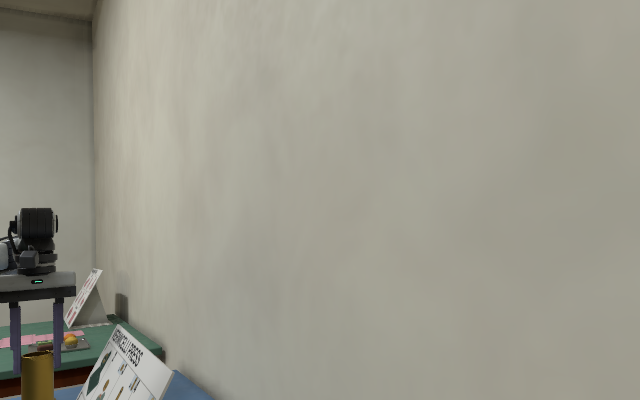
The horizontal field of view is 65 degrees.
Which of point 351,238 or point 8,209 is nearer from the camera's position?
point 351,238

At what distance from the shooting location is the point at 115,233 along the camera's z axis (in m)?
2.838

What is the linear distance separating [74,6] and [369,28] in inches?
141.33

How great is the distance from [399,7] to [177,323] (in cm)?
132.9

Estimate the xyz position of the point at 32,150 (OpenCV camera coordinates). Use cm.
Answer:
(-204.4, -35.2, 353.8)

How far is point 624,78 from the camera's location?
1.334ft

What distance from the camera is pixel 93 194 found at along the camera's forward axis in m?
3.710

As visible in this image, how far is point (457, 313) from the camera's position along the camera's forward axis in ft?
1.862

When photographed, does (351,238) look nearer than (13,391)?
Yes

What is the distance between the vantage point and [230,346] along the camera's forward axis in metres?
1.214

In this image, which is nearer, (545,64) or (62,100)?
(545,64)

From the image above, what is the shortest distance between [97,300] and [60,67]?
2084 millimetres

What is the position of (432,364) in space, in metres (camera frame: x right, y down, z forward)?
(0.136, 0.199, 0.603)

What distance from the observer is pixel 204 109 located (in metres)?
1.382

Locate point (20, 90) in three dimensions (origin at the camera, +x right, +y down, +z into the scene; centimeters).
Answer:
(-212.9, -77.8, 353.7)

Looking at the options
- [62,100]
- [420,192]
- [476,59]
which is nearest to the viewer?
[476,59]

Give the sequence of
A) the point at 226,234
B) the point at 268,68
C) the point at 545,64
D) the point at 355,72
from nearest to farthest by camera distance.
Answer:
1. the point at 545,64
2. the point at 355,72
3. the point at 268,68
4. the point at 226,234

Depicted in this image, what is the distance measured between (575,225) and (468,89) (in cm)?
19.1

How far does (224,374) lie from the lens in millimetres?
1252

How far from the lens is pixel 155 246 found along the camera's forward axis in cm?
193.4

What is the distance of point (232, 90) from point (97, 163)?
2755 millimetres

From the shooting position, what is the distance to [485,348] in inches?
20.98

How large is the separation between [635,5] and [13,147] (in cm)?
391.1
